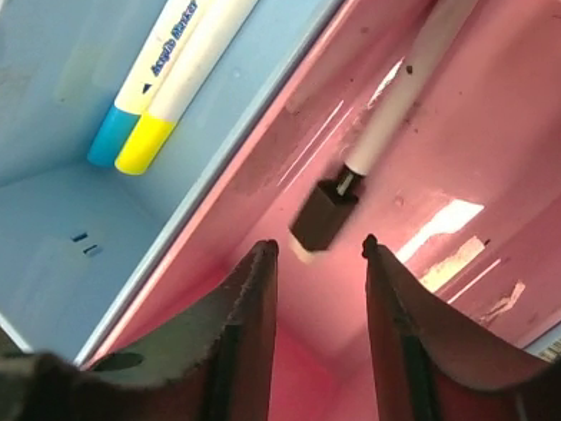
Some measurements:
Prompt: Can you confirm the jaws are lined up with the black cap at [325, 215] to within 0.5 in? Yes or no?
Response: No.

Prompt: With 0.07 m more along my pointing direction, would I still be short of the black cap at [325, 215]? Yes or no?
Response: No.

